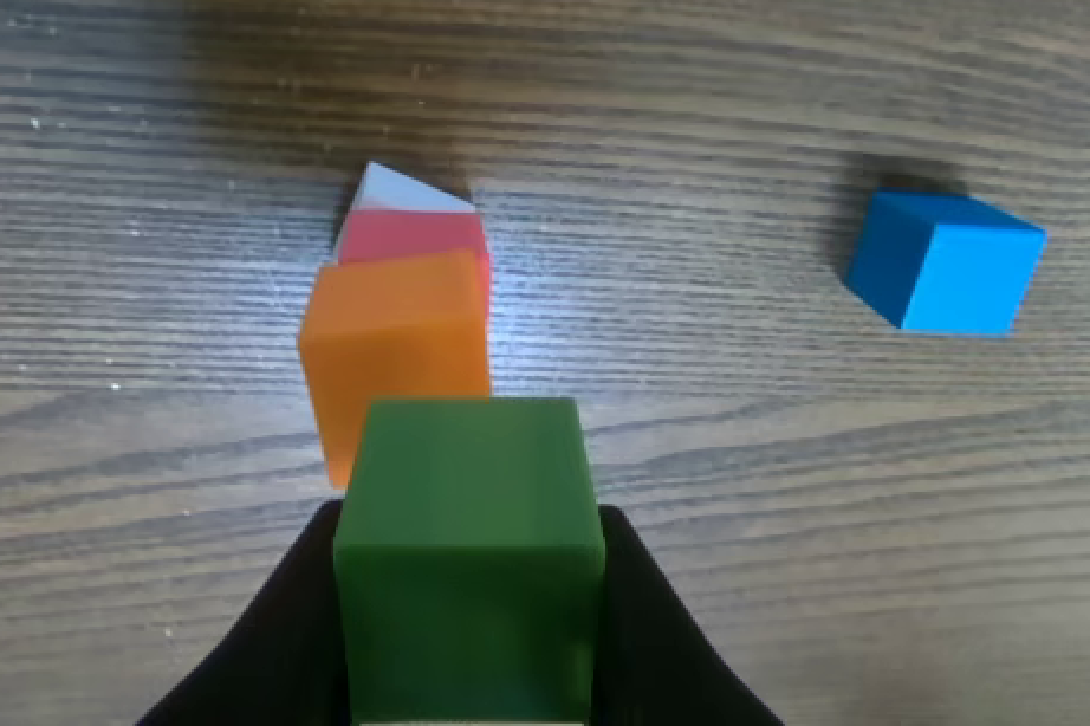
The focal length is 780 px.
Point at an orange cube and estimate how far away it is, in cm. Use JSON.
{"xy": [398, 358], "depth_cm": 10.9}
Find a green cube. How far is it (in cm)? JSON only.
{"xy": [462, 511], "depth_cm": 8.0}
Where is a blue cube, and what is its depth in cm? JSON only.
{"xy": [946, 261], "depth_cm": 16.6}
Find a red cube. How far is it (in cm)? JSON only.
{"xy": [422, 242], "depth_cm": 13.8}
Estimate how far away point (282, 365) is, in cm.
19.3
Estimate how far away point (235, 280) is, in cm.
18.3
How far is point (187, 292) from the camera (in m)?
0.183
